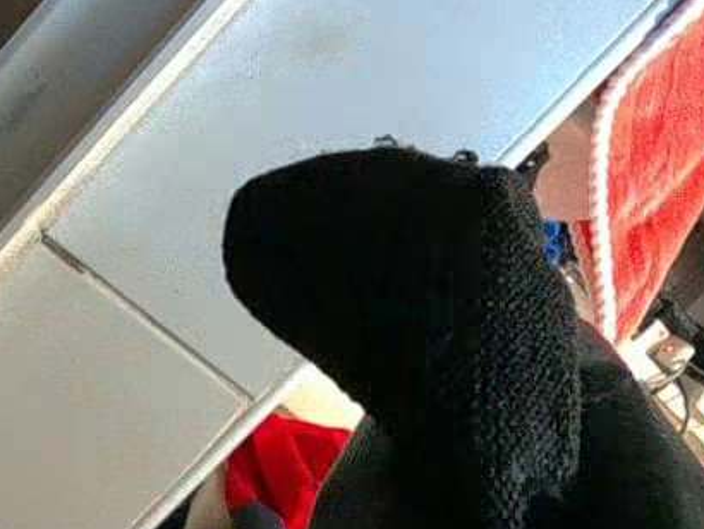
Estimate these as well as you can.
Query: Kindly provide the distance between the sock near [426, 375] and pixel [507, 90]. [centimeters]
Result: approx 26.3 centimeters
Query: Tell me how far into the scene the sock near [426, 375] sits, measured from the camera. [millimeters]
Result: Looks like 55 millimeters.
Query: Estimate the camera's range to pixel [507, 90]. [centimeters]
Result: Somewhere near 29.7 centimeters.
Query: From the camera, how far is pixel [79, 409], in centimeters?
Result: 31.6 centimeters, roughly.
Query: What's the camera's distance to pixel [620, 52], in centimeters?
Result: About 29.3 centimeters from the camera.
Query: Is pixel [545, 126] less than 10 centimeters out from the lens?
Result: no
